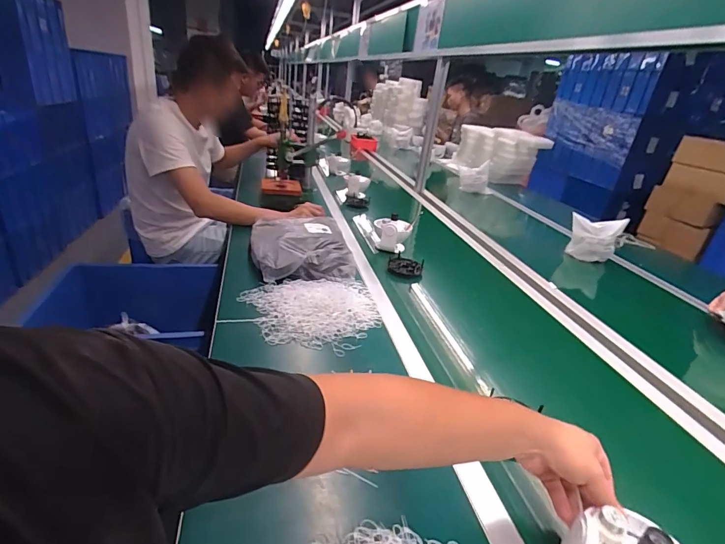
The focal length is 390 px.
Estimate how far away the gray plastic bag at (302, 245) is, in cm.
109.5
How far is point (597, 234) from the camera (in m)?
1.312
